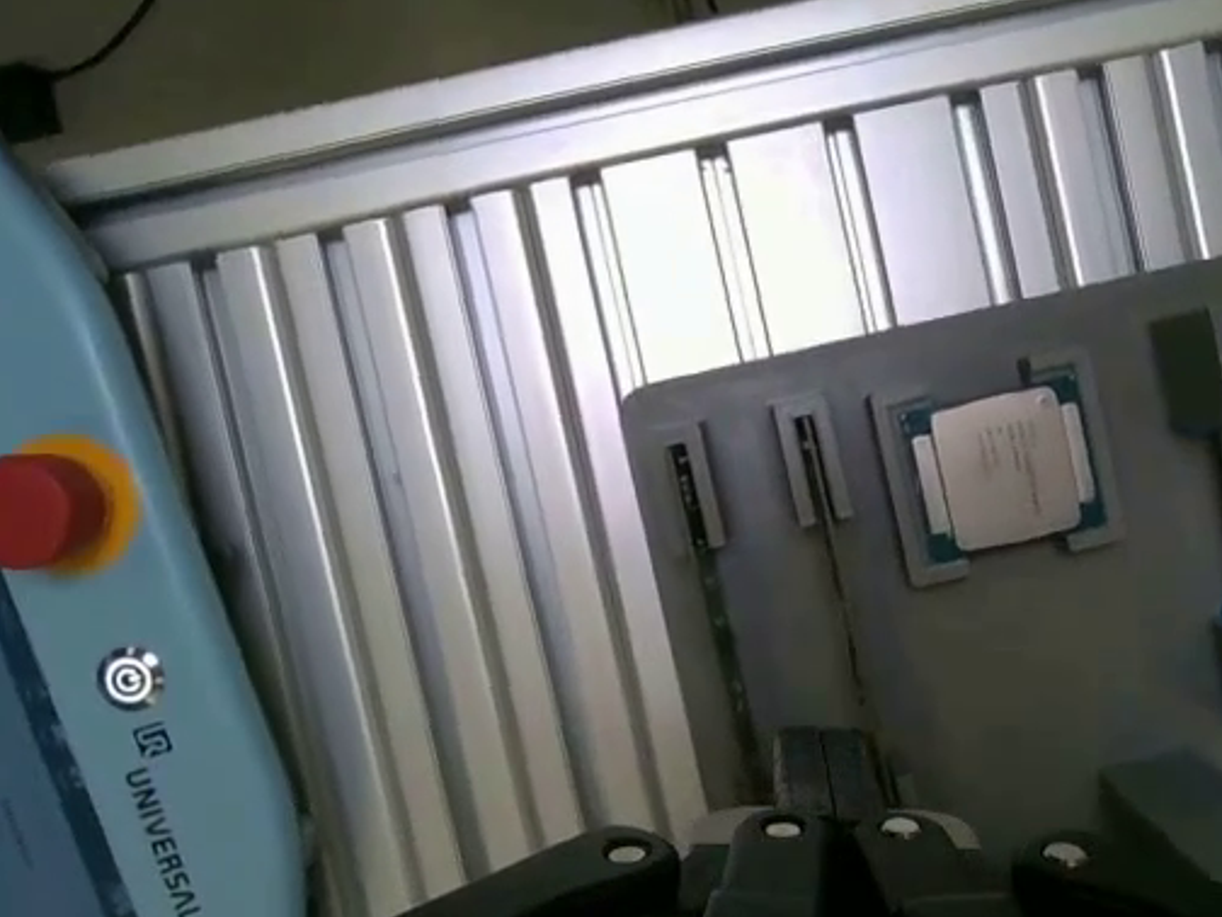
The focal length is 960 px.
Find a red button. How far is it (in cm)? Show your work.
Location: (40, 508)
Endpoints: (40, 454), (40, 566)
Apparent size = 566 - 454 = 112 px
Actual size ≈ 2.8 cm
Depth = focal length · actual size / apparent size = 960 · 2.8 / 112 = 24.0 cm
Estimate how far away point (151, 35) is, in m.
1.114
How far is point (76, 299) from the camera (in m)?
0.248
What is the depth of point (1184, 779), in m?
0.268
